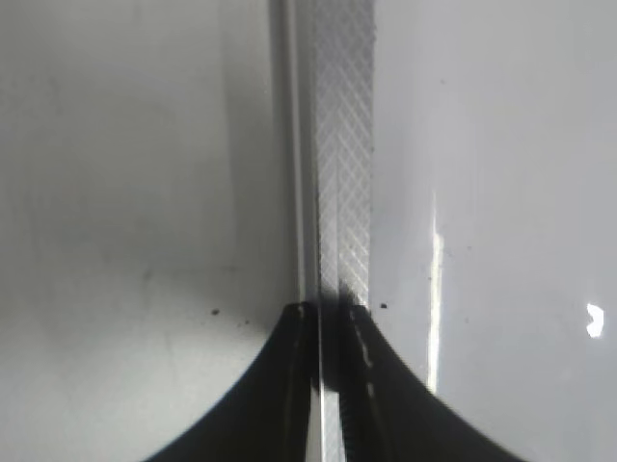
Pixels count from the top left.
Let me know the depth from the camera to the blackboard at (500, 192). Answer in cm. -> 13.1 cm
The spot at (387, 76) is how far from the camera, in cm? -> 11.2 cm
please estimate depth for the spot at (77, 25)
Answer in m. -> 0.089 m
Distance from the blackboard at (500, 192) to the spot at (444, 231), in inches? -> 0.8 in
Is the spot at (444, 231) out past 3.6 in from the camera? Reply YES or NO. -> YES
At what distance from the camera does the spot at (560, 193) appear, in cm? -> 13.8 cm
